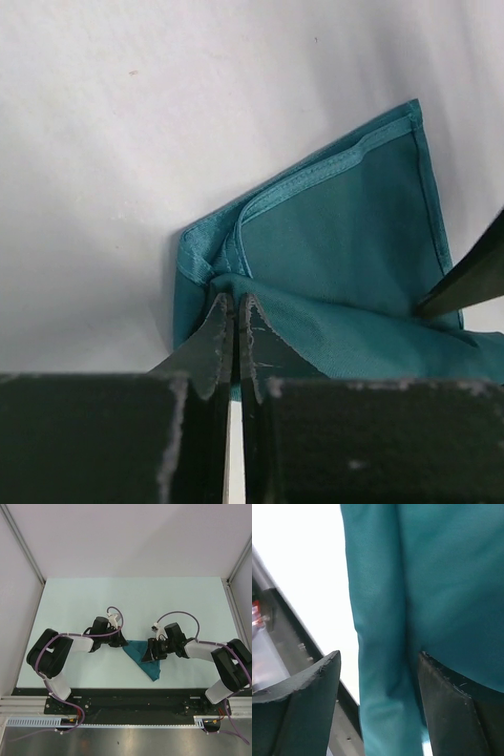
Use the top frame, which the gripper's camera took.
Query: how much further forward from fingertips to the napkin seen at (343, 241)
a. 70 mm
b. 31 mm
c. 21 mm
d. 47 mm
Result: d
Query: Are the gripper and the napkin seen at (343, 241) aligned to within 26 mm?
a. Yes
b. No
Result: b
